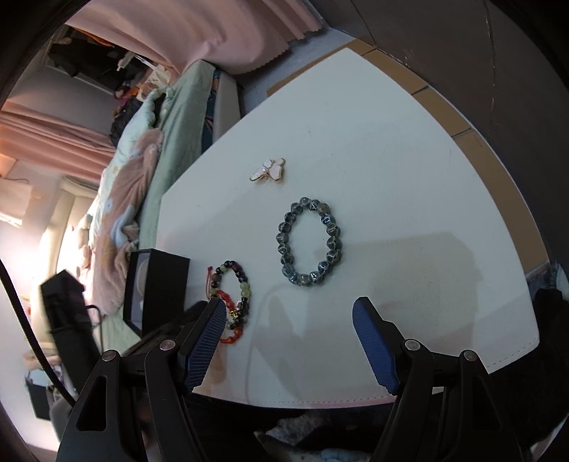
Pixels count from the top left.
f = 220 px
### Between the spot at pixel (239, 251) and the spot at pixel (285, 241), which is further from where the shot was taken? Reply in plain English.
Ranking the spot at pixel (285, 241) and the spot at pixel (239, 251) by depth, the farther comes out as the spot at pixel (239, 251).

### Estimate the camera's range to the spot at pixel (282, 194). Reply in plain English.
The depth at the spot at pixel (282, 194) is 0.198 m.

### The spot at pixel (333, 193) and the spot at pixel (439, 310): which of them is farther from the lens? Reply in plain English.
Of the spot at pixel (333, 193) and the spot at pixel (439, 310), the more distant from the viewpoint is the spot at pixel (333, 193).

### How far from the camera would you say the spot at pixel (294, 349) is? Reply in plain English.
The distance between the camera and the spot at pixel (294, 349) comes out to 0.151 m.

